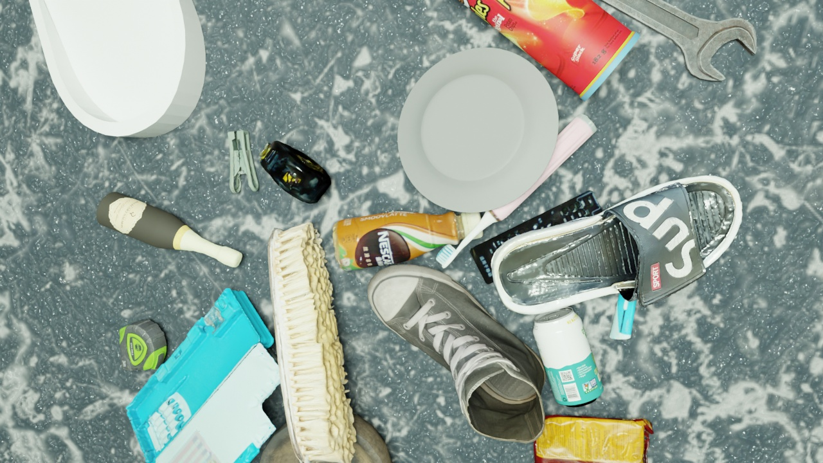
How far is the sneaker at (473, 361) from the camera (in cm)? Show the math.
Opposite edges: (389, 266), (536, 439)
Real size parallel to the image plane ≈ 24.6 cm
Apparent size = √((536 − 389)² + (439 − 266)²) = 227 px
Focal length ≈ 590 px
Depth = focal length × real size / apparent size = 590 × 24.6 / 227 = 63.9 cm
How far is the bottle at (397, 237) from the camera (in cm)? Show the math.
Opposite edges: (333, 243), (479, 221)
Real size parallel to the image plane ≈ 16.8 cm
Apparent size = √((479 − 333)² + (243 − 221)²) = 148 px
Depth = focal length × real size / apparent size = 590 × 16.8 / 148 = 67.0 cm
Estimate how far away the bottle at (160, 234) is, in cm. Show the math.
Opposite edges: (99, 203), (240, 262)
Real size parallel to the image plane ≈ 18.9 cm
Apparent size = √((240 − 99)² + (262 − 203)²) = 153 px
Depth = focal length × real size / apparent size = 590 × 18.9 / 153 = 72.9 cm
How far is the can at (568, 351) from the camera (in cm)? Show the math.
Opposite edges: (552, 312), (582, 405)
Real size parallel to the image plane ≈ 10.9 cm
Apparent size = √((582 − 552)² + (405 − 312)²) = 98 px
Depth = focal length × real size / apparent size = 590 × 10.9 / 98 = 65.6 cm
